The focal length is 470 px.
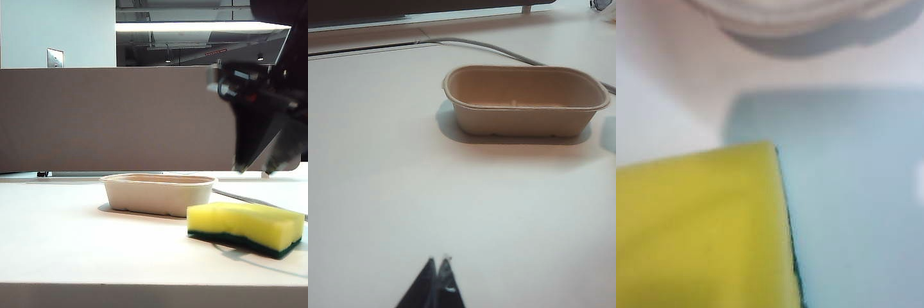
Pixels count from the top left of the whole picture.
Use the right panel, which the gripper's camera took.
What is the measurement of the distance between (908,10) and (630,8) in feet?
0.33

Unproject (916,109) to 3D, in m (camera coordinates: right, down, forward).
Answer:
(0.052, -0.016, 0.167)

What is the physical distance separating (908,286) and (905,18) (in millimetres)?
95

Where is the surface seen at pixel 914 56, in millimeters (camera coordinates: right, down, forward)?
(51, -35, 168)

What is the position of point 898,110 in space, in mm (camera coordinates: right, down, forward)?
(46, -15, 168)

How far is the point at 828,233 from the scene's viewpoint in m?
0.17

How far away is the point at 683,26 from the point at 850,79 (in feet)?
0.21

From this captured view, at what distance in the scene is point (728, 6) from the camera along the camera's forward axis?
0.12 meters

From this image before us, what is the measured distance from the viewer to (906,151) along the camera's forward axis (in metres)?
0.17

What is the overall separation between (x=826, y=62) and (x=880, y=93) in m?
0.02

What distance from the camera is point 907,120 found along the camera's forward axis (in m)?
0.17

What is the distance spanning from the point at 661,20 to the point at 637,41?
0.01 meters

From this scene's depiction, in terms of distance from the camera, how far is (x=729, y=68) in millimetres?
175

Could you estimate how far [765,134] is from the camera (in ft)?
0.57

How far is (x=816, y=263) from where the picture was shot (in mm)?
169

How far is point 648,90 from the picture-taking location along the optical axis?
178mm

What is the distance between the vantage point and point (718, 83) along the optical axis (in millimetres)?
175

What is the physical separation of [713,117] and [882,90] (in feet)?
0.20
